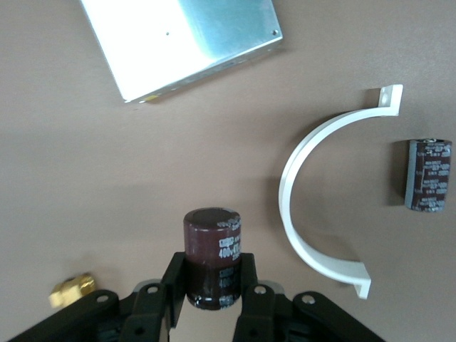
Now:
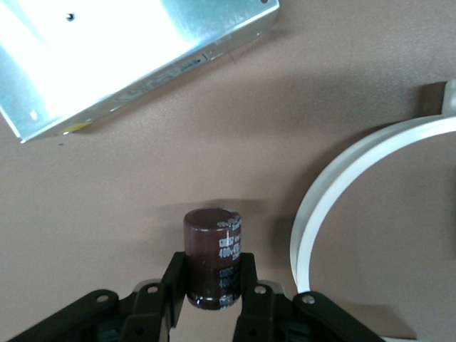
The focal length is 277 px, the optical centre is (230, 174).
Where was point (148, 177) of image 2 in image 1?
[190, 135]
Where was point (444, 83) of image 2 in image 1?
[380, 88]
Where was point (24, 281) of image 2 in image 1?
[96, 203]
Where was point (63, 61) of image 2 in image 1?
[159, 57]
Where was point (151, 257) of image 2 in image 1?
[186, 191]
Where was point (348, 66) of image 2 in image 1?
[322, 74]
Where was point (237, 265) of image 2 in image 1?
on the gripper
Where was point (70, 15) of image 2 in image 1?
[167, 33]
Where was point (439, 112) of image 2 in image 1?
[377, 107]
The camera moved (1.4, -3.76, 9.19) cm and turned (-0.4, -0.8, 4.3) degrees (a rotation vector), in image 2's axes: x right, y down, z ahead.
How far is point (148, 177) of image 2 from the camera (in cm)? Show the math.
Same point in image 1: (190, 135)
Lens distortion: small
Corrected for the turn = (190, 135) rotated by (0.4, 0.8, -4.3) degrees = (191, 136)
Disparity in x = 191 - 148 = 43 px
Pixels from centre = 191 - 230 = -39 px
Depth = (focal length × move right - pixels from centre × move ahead) / disparity = (277 × 1.4 - (-39) × 9.19) / 43 = (387.8 - (-358.41)) / 43 = 746.21 / 43 = 17.4 cm
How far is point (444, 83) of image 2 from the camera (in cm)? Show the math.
Same point in image 1: (380, 88)
Lens distortion: small
Corrected for the turn = (380, 88) rotated by (0.4, 0.8, -4.3) degrees = (378, 74)
Disparity in x = 378 - 444 = -66 px
Pixels from centre = 378 - 230 = 148 px
Depth = (focal length × move right - pixels from centre × move ahead) / disparity = (277 × 1.4 - 148 × 9.19) / (-66) = (387.8 - 1360.12) / (-66) = -972.32 / (-66) = 14.7 cm
